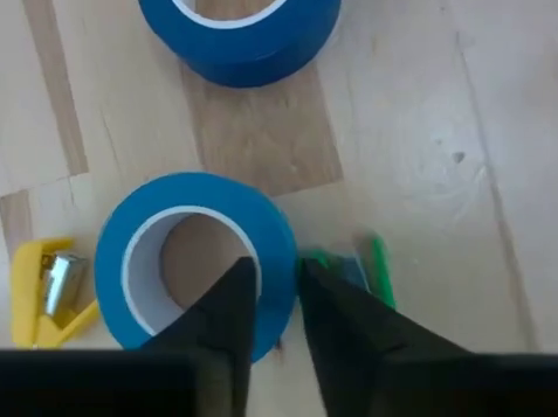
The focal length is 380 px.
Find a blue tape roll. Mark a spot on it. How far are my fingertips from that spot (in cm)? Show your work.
Where the fingertips would meet: pixel (281, 273), depth ≈ 10.9 cm
Blue tape roll: pixel (245, 53), depth ≈ 9.2 cm
Forward = object depth - fingertip depth = 9.2 - 10.9 = -1.7 cm
Right of the fingertips ≈ -1.0 cm
Down from the fingertips ≈ -5.6 cm
Distance = sqrt(forward^2 + right^2 + down^2) = sqrt((-1.7)^2 + (-1.0)^2 + (-5.6)^2) = 5.9 cm
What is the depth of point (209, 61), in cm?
9.5
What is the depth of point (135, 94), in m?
0.12
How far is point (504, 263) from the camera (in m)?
0.10
